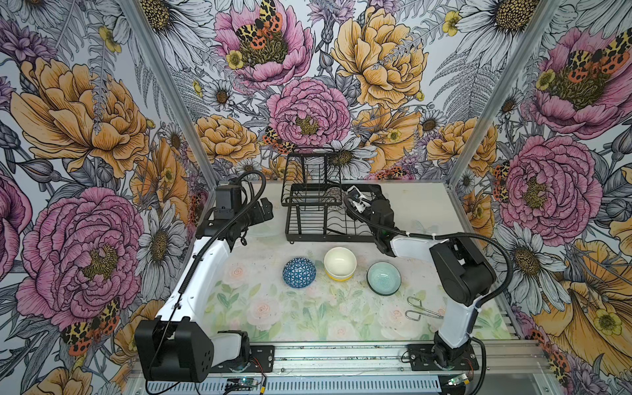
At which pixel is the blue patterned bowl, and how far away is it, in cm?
(299, 273), 92.2 cm
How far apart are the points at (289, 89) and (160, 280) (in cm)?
82.2
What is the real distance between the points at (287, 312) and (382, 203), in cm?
48.3
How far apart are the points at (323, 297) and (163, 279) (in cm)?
57.0
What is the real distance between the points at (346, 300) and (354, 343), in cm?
13.4
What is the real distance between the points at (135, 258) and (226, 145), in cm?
57.6
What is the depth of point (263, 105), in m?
0.977
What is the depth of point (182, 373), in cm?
41.0
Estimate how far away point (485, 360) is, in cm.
70.0
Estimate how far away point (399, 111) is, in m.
1.001
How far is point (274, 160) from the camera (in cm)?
118.8
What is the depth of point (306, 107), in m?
0.989
